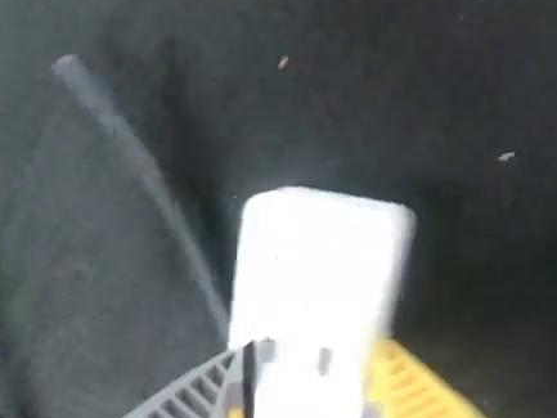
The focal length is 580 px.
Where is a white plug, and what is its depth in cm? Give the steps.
Position in the image: (322, 301)
Edge pixels: (231, 310), (378, 336)
Apparent span = √((378 − 231)² + (336 − 310)²) = 149 px
True span ≈ 3.0 cm
Depth = focal length × true span / apparent span = 580 × 3.0 / 149 = 11.7 cm
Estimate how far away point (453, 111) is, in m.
0.119
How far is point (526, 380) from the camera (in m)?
0.125
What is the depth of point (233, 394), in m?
0.113
